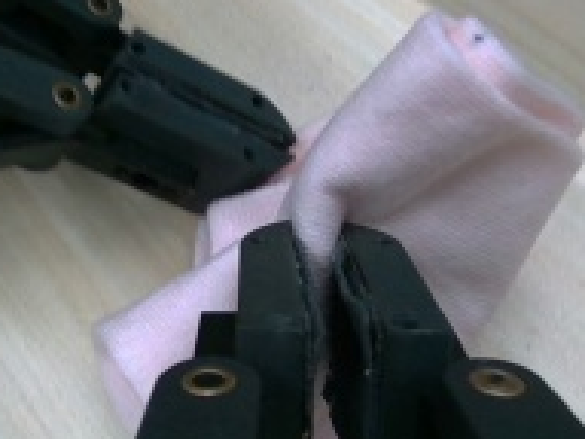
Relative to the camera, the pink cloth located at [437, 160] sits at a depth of 0.088 meters.
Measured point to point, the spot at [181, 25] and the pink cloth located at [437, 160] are 0.113 meters apart.
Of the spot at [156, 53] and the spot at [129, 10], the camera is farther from the spot at [129, 10].
